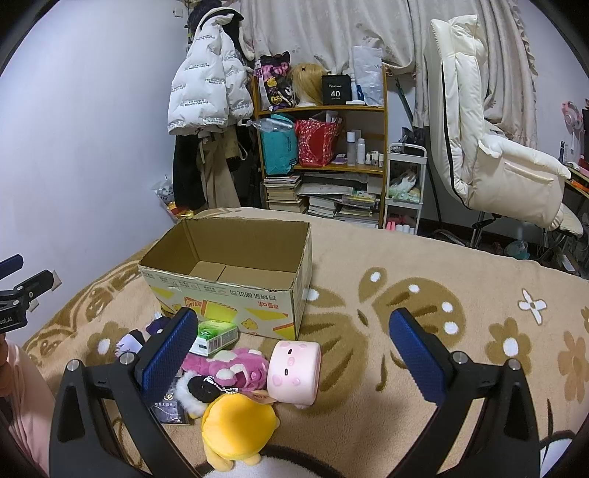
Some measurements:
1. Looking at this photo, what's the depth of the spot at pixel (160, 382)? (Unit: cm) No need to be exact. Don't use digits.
six centimetres
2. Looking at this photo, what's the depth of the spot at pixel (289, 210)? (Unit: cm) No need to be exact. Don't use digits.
one hundred thirty-two centimetres
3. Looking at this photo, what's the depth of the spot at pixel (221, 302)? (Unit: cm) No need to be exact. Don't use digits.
twenty-eight centimetres
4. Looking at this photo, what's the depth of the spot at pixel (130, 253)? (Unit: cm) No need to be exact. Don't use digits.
one hundred fourteen centimetres
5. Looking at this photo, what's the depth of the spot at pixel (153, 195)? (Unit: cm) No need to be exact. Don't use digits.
one hundred twenty centimetres
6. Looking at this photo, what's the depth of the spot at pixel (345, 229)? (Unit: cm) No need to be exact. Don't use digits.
fifty-six centimetres
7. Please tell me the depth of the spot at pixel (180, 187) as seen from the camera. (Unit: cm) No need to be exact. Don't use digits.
one hundred fifteen centimetres
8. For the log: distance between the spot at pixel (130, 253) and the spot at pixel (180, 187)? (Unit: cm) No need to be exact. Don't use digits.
fifty-three centimetres
